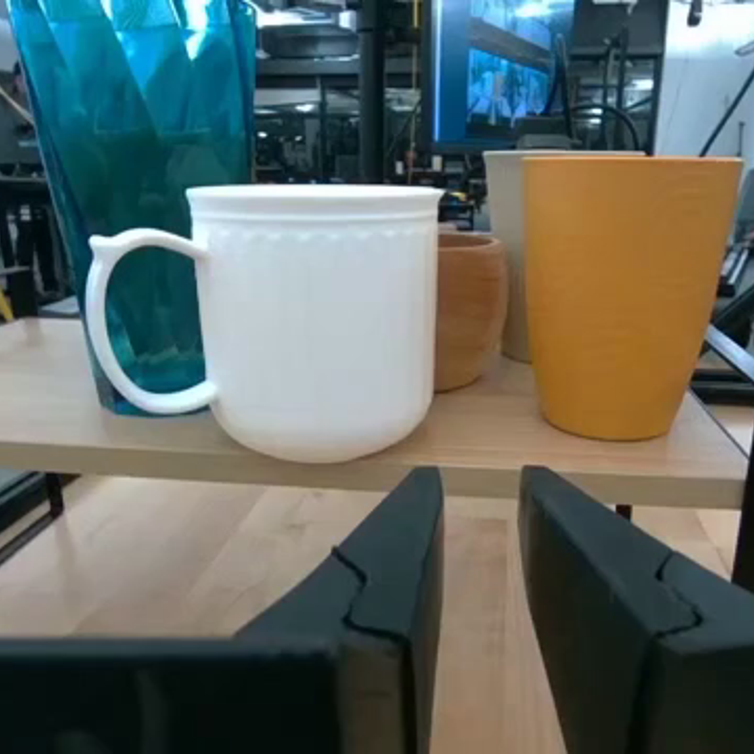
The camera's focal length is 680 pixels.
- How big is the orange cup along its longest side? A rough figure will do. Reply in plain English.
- 10 cm or so.
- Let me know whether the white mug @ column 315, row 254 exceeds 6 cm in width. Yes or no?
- Yes.
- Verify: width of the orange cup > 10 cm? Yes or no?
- No.
